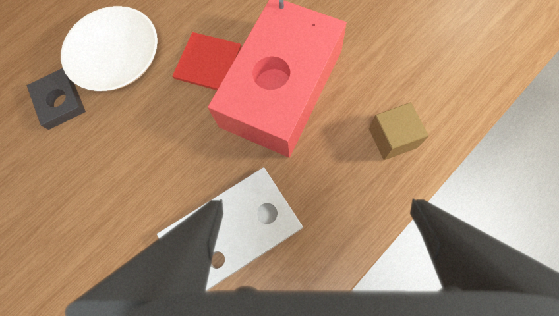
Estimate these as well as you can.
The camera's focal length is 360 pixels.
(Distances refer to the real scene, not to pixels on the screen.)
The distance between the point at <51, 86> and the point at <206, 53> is 211 mm.
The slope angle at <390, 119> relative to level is 0°.
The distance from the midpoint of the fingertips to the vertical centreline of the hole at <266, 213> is 63 mm.
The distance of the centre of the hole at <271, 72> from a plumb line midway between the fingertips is 204 mm.
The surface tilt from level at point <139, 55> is 1°.
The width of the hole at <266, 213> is 25 mm.
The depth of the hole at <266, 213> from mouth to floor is 7 mm.
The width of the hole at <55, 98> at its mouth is 27 mm.
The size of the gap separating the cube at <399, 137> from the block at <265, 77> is 75 mm.
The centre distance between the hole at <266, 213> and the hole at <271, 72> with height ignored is 157 mm.
